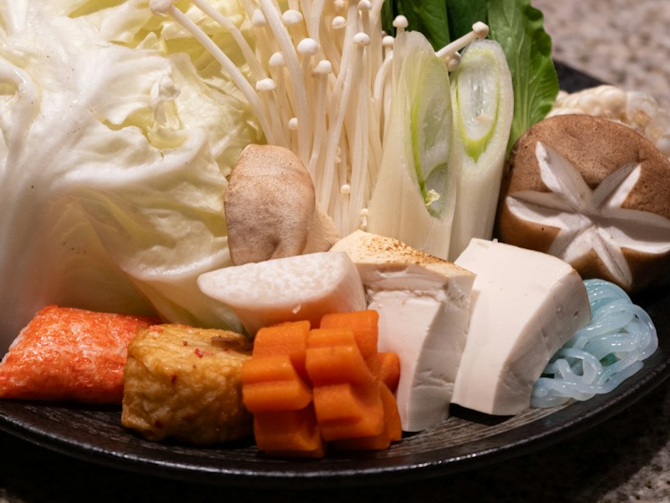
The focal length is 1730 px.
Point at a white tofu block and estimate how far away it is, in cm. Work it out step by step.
Pixel: (416, 319)
Endpoints: (393, 240), (444, 419)
Size in the image = √((444 − 393)² + (419 − 240)²) = 186 px
Physical size ≈ 5.4 cm
Distance from the camera = focal length × physical size ÷ size in the image = 1730 × 5.4 ÷ 186 = 50.2 cm
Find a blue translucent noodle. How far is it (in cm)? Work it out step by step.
Pixel: (598, 349)
Endpoints: (540, 408), (637, 307)
Size in the image = √((637 − 540)² + (408 − 307)²) = 140 px
Physical size ≈ 4.1 cm
Distance from the camera = focal length × physical size ÷ size in the image = 1730 × 4.1 ÷ 140 = 50.7 cm
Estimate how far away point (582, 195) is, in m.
0.55
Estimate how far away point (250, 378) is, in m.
0.47
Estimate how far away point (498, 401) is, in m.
0.49
